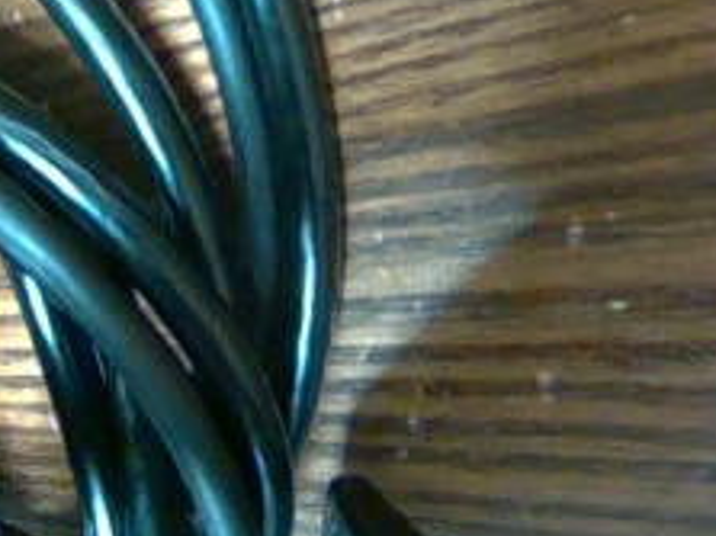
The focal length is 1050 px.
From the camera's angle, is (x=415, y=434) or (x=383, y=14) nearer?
(x=383, y=14)

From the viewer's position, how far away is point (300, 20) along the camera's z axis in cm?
7.9

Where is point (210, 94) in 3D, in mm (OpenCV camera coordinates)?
(-13, -15, 87)

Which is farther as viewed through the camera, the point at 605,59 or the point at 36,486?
the point at 36,486

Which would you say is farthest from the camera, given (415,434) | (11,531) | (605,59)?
(11,531)

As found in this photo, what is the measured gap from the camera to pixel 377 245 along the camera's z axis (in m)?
0.088

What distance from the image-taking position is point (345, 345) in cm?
9.6

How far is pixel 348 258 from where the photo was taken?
0.297 ft

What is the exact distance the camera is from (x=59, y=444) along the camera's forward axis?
12.1 centimetres

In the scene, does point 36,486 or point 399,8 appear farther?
point 36,486

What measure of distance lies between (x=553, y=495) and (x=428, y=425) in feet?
0.037

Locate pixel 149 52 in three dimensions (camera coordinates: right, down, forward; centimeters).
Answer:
(-1.7, -1.8, 8.5)

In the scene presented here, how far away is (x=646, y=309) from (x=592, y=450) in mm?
15

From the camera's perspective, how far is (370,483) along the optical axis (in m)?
0.103

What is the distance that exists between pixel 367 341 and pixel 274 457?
0.043ft

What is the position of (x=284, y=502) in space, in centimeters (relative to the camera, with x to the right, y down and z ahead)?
(-0.7, 2.1, 9.8)

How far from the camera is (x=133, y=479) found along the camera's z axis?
0.099 meters

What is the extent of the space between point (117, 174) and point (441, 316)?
0.031 m

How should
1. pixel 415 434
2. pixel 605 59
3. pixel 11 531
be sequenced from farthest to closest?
pixel 11 531 → pixel 415 434 → pixel 605 59

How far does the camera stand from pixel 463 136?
0.080 m

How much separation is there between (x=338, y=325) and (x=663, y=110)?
3.4cm

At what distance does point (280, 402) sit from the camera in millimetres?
95
